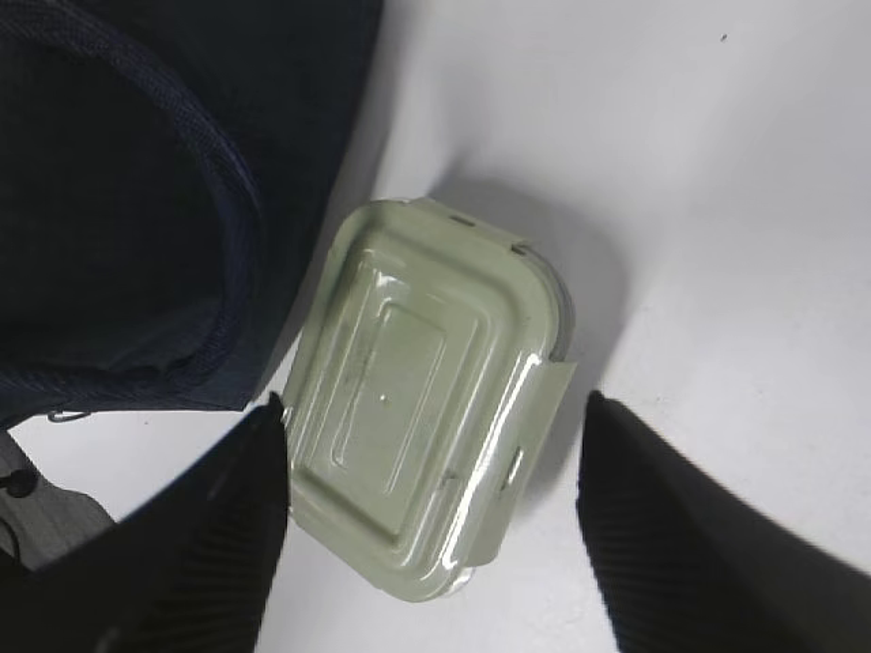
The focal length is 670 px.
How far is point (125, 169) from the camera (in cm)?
22.0
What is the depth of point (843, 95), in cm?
23.1
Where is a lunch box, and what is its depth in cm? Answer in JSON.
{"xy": [396, 369], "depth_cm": 25.4}
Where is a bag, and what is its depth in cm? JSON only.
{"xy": [124, 204], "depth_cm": 22.4}
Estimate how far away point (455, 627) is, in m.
0.313
